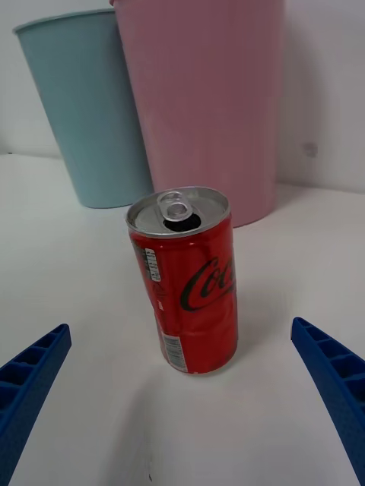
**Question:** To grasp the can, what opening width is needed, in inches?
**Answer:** 1.9 in

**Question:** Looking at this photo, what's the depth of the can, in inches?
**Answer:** 5.6 in

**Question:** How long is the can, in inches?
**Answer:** 4.4 in

